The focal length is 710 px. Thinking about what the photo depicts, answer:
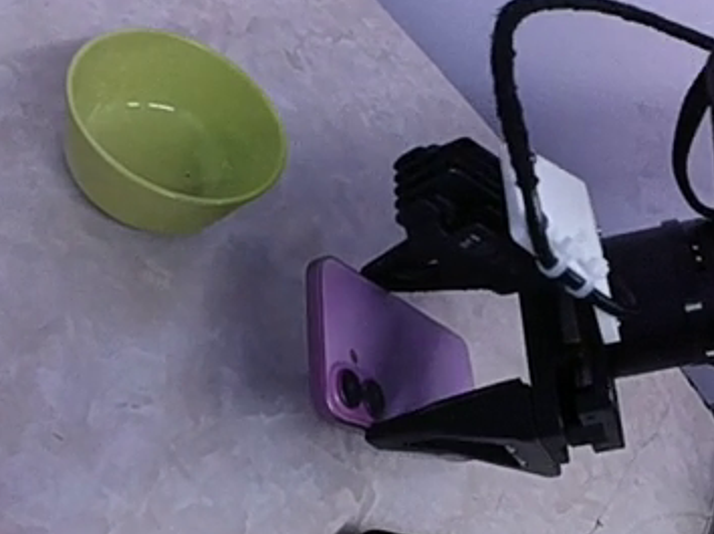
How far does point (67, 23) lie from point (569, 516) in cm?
41.9

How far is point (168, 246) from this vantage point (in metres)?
0.34

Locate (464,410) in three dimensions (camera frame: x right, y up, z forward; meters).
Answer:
(0.039, -0.052, 0.255)

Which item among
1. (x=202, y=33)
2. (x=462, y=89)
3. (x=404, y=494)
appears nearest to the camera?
(x=404, y=494)

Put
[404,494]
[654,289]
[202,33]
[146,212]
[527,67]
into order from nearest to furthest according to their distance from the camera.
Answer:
[654,289], [146,212], [404,494], [202,33], [527,67]

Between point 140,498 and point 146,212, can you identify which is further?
point 146,212

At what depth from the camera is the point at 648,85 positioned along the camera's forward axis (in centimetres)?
60.4

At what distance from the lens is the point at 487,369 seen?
427mm

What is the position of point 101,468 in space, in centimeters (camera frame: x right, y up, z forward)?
(-9.9, -7.6, 25.6)

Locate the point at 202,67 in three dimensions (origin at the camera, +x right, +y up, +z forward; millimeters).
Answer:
(-81, 104, 357)

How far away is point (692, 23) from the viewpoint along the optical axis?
0.56 metres

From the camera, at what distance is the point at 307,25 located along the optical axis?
0.54 meters

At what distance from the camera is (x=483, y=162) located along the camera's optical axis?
210 millimetres

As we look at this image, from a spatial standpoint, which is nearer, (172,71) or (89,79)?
(89,79)

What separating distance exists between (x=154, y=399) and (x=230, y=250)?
0.10 m

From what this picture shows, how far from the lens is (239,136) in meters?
0.36

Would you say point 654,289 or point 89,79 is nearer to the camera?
point 654,289

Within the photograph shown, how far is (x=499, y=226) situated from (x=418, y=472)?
0.615 ft

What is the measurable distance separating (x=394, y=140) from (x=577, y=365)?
307mm

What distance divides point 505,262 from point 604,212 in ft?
1.64

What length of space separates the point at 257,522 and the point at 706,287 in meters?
0.20

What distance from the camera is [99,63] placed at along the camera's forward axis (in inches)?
12.64

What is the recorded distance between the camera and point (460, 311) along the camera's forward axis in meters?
0.44
